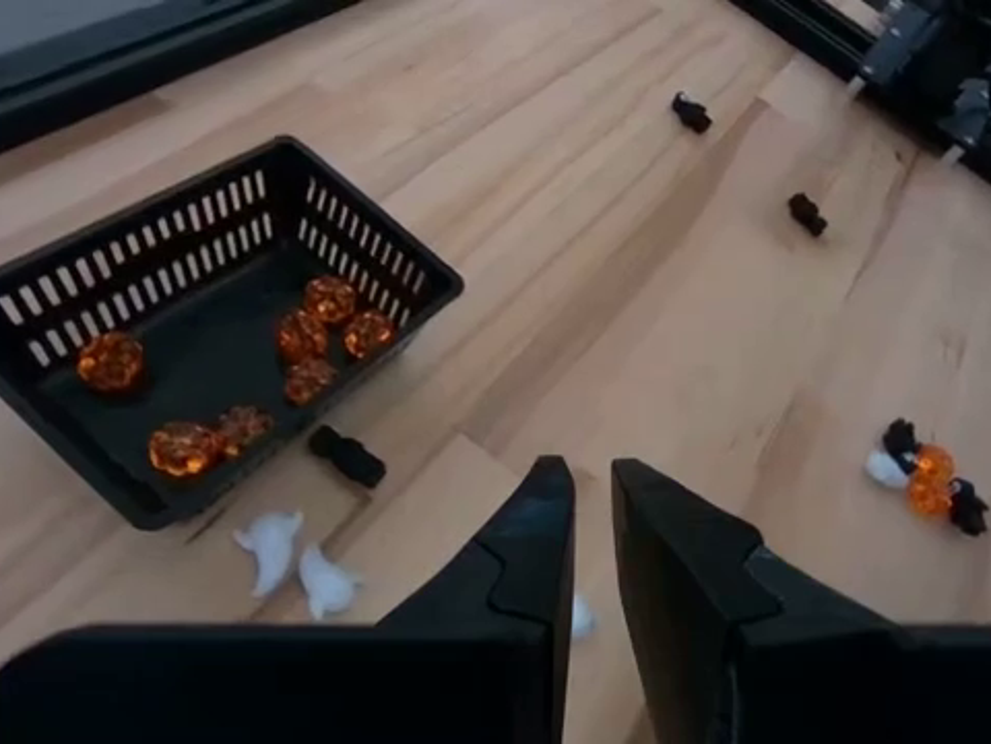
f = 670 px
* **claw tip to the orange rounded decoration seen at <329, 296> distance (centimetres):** 24.3
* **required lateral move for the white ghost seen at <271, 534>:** left
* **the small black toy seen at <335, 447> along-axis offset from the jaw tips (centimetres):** 15.9
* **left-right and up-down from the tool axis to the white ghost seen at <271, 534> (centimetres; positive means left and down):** [+11.6, +9.0]
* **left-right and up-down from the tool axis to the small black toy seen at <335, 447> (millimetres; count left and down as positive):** [+99, +69]
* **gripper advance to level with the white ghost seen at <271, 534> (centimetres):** 12.6
